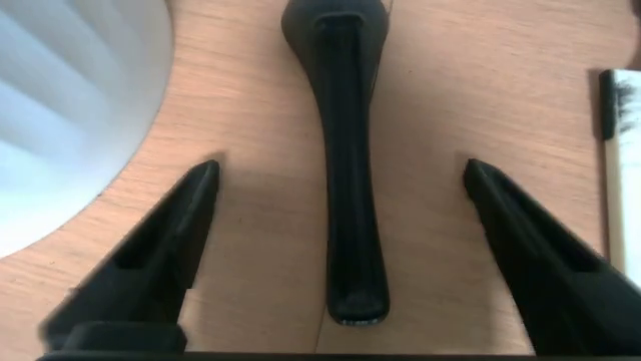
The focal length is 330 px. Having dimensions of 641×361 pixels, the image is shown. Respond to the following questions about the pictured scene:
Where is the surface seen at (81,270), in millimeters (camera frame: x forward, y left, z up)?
(128, 93, -36)

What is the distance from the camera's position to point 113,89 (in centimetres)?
11.8

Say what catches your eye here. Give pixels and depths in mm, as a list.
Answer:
- black utensil (345, 119): 124 mm

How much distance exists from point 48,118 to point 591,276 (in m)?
0.156

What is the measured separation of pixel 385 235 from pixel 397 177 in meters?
0.024

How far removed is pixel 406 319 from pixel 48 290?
0.138 meters

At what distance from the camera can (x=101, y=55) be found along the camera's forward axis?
11.0cm

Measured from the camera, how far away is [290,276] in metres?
0.127

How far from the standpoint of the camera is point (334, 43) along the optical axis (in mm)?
127

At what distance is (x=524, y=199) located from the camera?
4.01 inches

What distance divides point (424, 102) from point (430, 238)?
5.6 centimetres

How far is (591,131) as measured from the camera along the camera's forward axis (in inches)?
5.28

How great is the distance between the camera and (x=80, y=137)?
0.113 m

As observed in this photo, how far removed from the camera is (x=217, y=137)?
13.9cm

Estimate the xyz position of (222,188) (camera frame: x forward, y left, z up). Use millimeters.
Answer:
(136, 40, -3)
